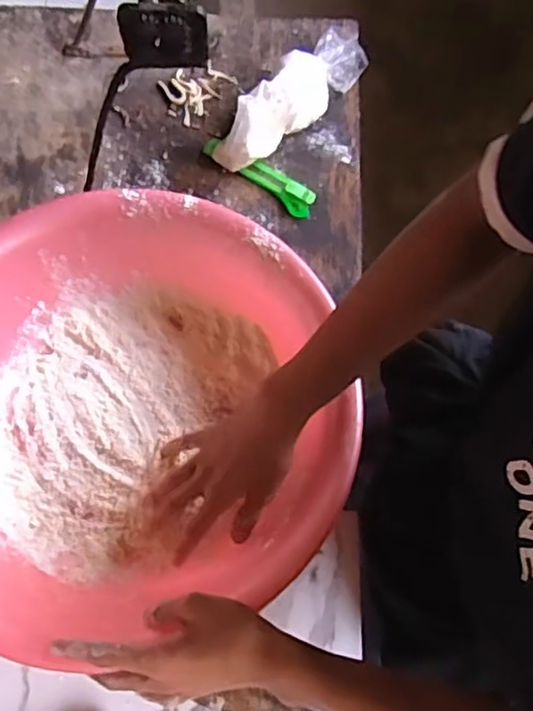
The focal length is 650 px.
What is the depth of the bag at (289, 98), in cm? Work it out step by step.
Opposite edges: (214, 161), (357, 32)
Actual span ≈ 22.0 cm
Apparent span = √((357 - 214)² + (161 - 32)²) = 193 px
Depth = focal length · actual span / apparent span = 650 · 22.0 / 193 = 74.1 cm
